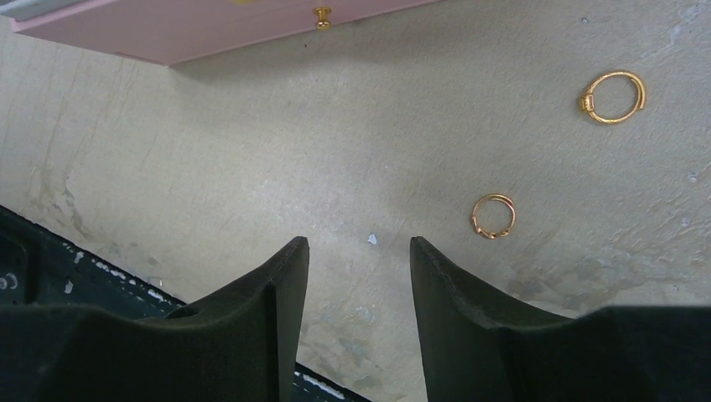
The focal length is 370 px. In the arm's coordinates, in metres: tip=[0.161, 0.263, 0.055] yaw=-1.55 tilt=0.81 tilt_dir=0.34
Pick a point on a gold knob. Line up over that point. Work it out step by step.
Gold knob: pixel (324, 27)
Spot straight below the gripper: (388, 223)
Gap right in the image ≈ -0.023 m
Gap up in the image ≈ 0.094 m
Image right, in the arm's axes = (cos(yaw), sin(yaw)) = (cos(-1.55), sin(-1.55)) = (0.021, -1.000)
Image up, in the arm's axes = (-sin(yaw), cos(yaw)) = (1.000, 0.021)
Move = gap right * image right + gap up * image up = -0.023 * (0.021, -1.000) + 0.094 * (1.000, 0.021) = (0.094, 0.025) m
New position = tip + move = (0.161, 0.263) + (0.094, 0.025) = (0.255, 0.288) m
Distance to move = sqrt(0.094^2 + 0.025^2) = 0.097 m
Lined up before moving (within 0.02 m)? 0.097 >= 0.02, so no
